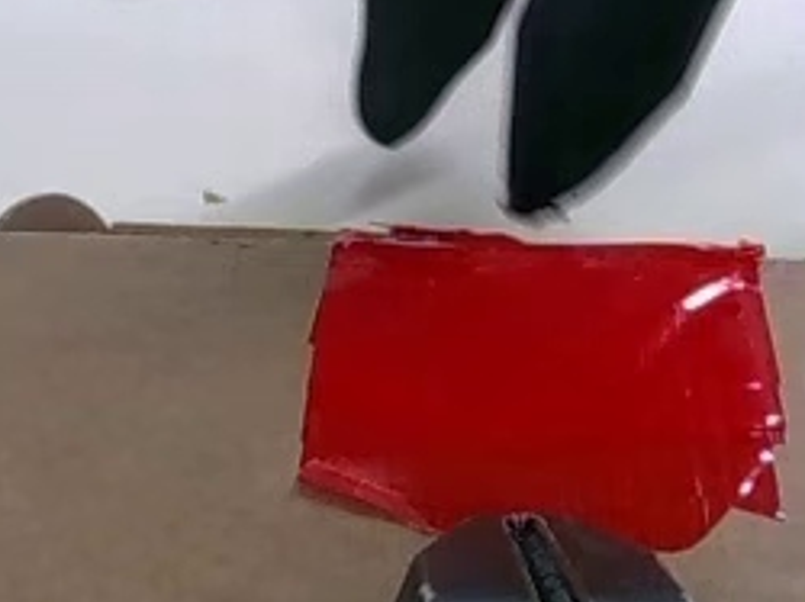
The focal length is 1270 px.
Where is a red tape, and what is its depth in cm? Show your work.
Position in the image: (497, 378)
Opposite edges: (311, 379), (777, 401)
Span in pixels = sqrt((777 - 311)**2 + (401 - 379)**2) = 467 px
Real span ~ 4.6 cm
Distance from the camera = focal length * real span / span in pixels = 1270 * 4.6 / 467 = 12.5 cm
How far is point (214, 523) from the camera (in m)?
0.116
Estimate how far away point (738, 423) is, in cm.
12.1
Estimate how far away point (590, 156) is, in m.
0.169
